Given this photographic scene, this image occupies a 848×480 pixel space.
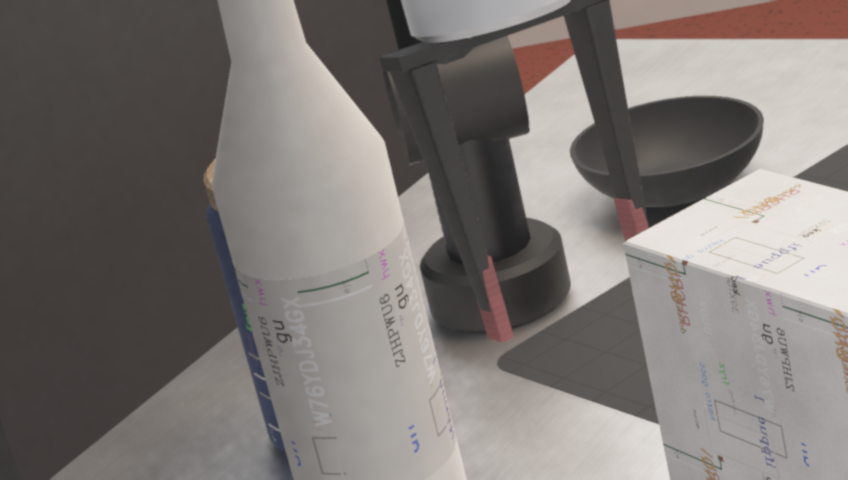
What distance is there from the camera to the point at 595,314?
44.73 inches

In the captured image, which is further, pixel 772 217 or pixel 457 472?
pixel 457 472

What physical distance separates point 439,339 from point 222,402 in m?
0.121

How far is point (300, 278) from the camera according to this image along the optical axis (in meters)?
0.890

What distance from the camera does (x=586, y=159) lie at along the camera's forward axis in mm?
1273

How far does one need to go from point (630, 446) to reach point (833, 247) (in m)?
0.363

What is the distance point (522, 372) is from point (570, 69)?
0.439 m

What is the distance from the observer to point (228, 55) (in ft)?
4.856

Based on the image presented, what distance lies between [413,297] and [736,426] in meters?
0.262

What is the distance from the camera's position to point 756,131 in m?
1.225

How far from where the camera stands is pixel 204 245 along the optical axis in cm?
147.0

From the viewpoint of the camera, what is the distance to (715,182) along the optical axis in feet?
3.980

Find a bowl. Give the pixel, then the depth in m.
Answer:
(678, 146), 1.296 m

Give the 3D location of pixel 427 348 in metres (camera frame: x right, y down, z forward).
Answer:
(0.002, 0.047, 0.933)

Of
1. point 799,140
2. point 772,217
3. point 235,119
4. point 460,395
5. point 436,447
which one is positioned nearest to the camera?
point 772,217

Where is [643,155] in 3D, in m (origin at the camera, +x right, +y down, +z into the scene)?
(0.133, -0.051, 1.296)

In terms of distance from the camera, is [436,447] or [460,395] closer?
[436,447]

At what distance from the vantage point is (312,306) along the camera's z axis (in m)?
0.895
